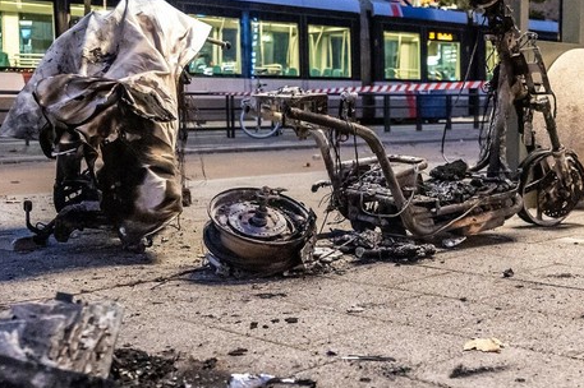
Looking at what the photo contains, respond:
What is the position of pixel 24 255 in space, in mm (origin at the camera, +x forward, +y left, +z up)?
(5145, 1542, -358)

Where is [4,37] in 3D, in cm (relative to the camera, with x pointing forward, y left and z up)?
(1677, 541, 295)

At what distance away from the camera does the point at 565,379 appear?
107 inches

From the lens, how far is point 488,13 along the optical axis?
543 centimetres

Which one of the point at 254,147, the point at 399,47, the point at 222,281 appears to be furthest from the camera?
the point at 399,47

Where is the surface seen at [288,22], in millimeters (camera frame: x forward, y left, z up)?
(20625, 86, 4005)

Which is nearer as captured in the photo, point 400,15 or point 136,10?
point 136,10

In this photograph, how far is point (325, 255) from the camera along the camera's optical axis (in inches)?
185

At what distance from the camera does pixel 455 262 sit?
477cm

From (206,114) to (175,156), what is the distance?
45.6 ft

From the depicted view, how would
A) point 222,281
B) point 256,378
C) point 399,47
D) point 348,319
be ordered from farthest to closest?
point 399,47
point 222,281
point 348,319
point 256,378

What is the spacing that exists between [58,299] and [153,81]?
1873 mm

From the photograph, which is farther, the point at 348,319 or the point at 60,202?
the point at 60,202

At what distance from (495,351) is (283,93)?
76.6 inches

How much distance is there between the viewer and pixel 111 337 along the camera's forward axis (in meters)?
2.79

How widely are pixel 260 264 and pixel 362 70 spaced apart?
718 inches

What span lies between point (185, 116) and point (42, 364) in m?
3.92

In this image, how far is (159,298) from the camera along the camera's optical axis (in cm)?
400

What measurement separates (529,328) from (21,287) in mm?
2372

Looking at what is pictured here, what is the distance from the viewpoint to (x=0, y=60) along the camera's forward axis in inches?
663

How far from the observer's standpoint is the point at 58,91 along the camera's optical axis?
4.52 m

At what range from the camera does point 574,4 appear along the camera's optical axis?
24.7 feet
